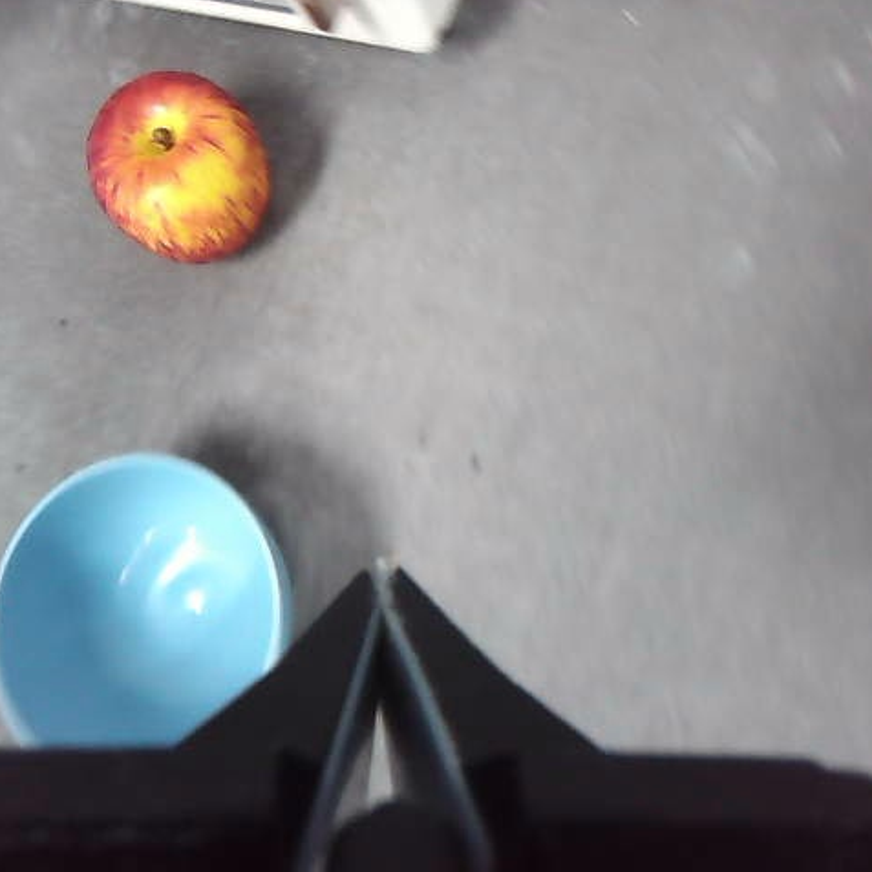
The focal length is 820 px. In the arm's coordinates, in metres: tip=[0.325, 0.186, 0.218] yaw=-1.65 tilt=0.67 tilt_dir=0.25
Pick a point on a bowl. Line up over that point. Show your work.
Bowl: at (134, 607)
Where the gripper would land: (509, 623)
Offset right in the image ~ -0.166 m
Offset up in the image ~ 0.006 m
Image right, in the arm's axes = (cos(yaw), sin(yaw)) = (cos(-1.65), sin(-1.65)) = (-0.079, -0.997)
Image up, in the arm's axes = (-sin(yaw), cos(yaw)) = (0.997, -0.079)
Move = offset right * image right + offset up * image up = -0.166 * (-0.079, -0.997) + 0.006 * (0.997, -0.079) = (0.019, 0.165) m
New position = tip + move = (0.325, 0.186) + (0.019, 0.165) = (0.344, 0.351) m
Length of the move = sqrt(0.019**2 + 0.165**2) = 0.166 m
Lined up already (within 0.02 m)? 0.166 >= 0.02, so no
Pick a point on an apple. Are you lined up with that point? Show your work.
Apple: at (180, 163)
Where the gripper would land: (509, 623)
Offset right in the image ~ -0.119 m
Offset up in the image ~ 0.178 m
Image right, in the arm's axes = (cos(yaw), sin(yaw)) = (cos(-1.65), sin(-1.65)) = (-0.079, -0.997)
Image up, in the arm's axes = (-sin(yaw), cos(yaw)) = (0.997, -0.079)
Move = offset right * image right + offset up * image up = -0.119 * (-0.079, -0.997) + 0.178 * (0.997, -0.079) = (0.187, 0.105) m
New position = tip + move = (0.325, 0.186) + (0.187, 0.105) = (0.512, 0.291) m
Length of the move = sqrt(0.187**2 + 0.105**2) = 0.214 m
Lined up (within 0.02 m)? 0.214 >= 0.02, so no
